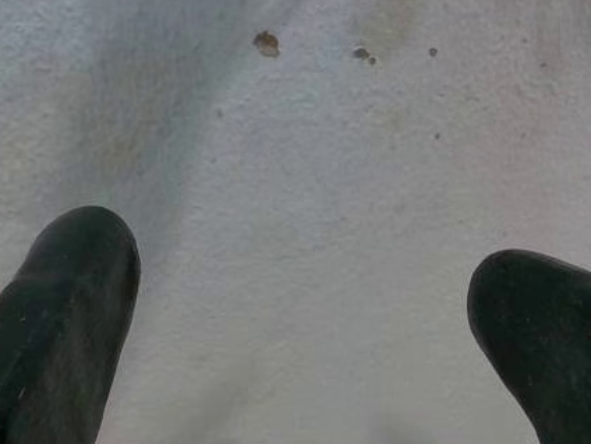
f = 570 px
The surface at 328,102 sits 19.3 cm from the camera.
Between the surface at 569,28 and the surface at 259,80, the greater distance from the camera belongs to the surface at 569,28.
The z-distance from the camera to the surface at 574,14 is 21.8 cm.
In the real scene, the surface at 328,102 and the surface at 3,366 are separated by 15.1 cm, point to point.
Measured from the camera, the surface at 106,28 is 15.2 cm away.
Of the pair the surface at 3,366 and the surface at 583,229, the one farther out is the surface at 583,229.
